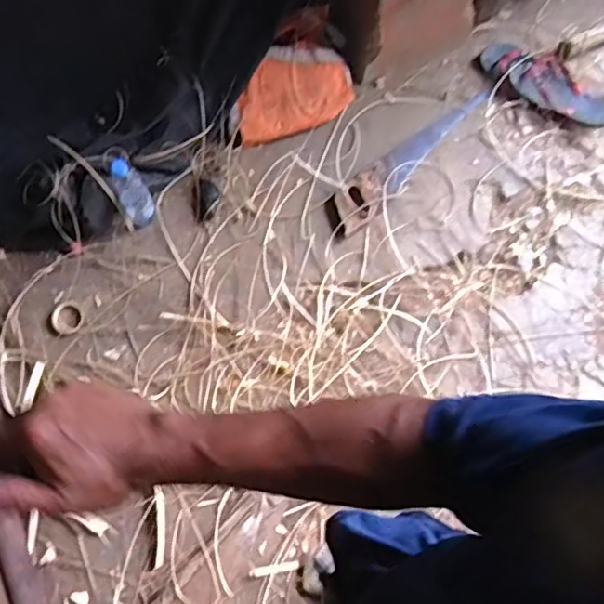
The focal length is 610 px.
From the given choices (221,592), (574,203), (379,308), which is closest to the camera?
(221,592)

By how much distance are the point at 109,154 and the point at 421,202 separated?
756 mm

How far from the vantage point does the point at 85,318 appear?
1413 millimetres

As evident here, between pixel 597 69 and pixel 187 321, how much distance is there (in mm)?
1142

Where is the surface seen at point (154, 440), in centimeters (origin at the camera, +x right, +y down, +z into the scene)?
(-10.4, 9.8, 42.3)

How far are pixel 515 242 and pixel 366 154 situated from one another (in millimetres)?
412

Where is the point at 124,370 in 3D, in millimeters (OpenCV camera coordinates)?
(-411, 158, 1383)

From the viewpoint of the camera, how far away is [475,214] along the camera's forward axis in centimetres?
150.1

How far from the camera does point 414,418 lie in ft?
1.378

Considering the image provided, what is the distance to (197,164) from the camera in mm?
1484

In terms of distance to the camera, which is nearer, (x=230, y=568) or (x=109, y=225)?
(x=230, y=568)

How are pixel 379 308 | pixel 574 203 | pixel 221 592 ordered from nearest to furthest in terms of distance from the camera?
pixel 221 592
pixel 379 308
pixel 574 203

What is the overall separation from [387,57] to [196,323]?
78.1 centimetres

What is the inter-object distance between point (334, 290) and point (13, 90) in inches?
35.31

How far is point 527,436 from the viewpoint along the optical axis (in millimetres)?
346

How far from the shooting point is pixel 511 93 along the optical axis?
1.527 meters

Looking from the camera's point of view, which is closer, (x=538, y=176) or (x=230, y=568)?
(x=230, y=568)

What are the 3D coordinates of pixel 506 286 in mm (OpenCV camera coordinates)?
(474, -33, 1463)

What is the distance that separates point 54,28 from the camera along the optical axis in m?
1.407

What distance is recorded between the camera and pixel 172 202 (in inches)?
58.34

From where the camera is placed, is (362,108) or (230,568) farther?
(362,108)

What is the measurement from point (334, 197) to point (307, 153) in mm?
130

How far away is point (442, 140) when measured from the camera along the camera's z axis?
4.949 feet
